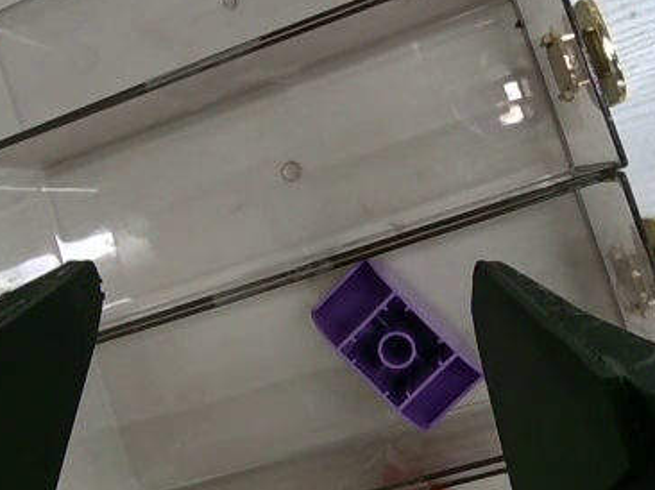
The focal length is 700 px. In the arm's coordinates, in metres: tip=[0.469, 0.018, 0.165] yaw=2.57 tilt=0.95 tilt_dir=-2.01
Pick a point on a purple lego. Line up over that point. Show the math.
Purple lego: pixel (412, 360)
Going straight down, the gripper lands at: (351, 256)
Offset right in the picture ≈ 0.023 m
Offset up in the picture ≈ -0.038 m
Picture right, in the arm's axes = (cos(yaw), sin(yaw)) = (cos(2.57), sin(2.57)) = (-0.841, 0.541)
Picture up, in the arm's axes = (-sin(yaw), cos(yaw)) = (-0.541, -0.841)
Move = offset right × picture right + offset up × picture up = 0.023 × (-0.841, 0.541) + (-0.038) × (-0.541, -0.841) = (0.001, 0.044) m
Target = tip + move = (0.469, 0.018) + (0.001, 0.044) = (0.470, 0.062) m
Length of the move = √(0.001² + 0.044²) = 0.044 m
Lined up already (within 0.02 m)? 0.044 ≥ 0.02, so no
